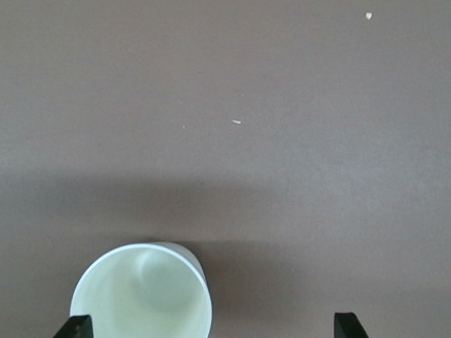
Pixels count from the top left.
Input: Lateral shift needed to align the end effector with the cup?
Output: left: 57 mm
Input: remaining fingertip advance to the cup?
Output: 130 mm
